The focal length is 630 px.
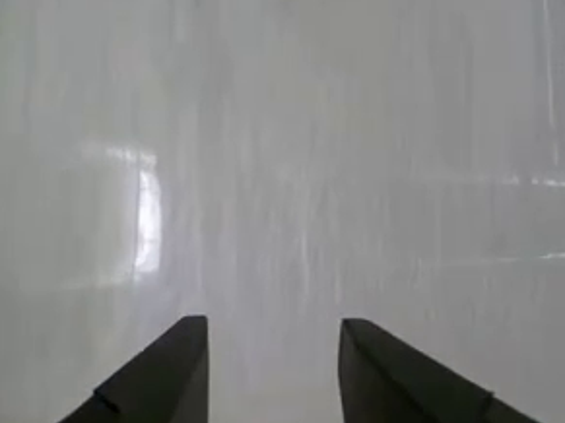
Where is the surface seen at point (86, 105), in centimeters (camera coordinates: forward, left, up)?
(31.2, 10.0, 5.4)

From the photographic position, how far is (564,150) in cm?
46.0

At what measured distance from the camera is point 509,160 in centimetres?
43.6

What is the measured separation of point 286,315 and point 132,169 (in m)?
0.115

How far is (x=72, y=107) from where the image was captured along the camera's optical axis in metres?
0.309

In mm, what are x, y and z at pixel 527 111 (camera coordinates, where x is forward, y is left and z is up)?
(449, -164, 67)

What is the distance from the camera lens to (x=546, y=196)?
447 mm

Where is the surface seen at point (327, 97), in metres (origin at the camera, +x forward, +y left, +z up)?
(0.379, -0.025, 0.067)

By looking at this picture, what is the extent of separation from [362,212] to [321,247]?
0.116ft

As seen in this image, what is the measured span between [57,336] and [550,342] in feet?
1.042

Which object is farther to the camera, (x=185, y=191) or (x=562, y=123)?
(x=562, y=123)

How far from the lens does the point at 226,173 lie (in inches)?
13.50

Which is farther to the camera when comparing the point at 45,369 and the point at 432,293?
the point at 432,293

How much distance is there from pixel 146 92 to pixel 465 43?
0.729 feet

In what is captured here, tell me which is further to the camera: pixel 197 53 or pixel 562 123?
pixel 562 123

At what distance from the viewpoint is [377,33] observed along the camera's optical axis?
0.402 m

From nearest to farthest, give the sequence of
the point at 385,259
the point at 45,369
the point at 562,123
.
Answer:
the point at 45,369 < the point at 385,259 < the point at 562,123

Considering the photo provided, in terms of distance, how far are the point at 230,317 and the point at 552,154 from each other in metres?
0.263

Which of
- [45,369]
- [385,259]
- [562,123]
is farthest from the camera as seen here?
[562,123]

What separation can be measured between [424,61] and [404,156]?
6.6 centimetres

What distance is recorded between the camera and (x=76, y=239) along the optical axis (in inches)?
11.86

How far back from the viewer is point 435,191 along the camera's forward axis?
40.6cm

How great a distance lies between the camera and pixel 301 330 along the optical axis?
0.350m
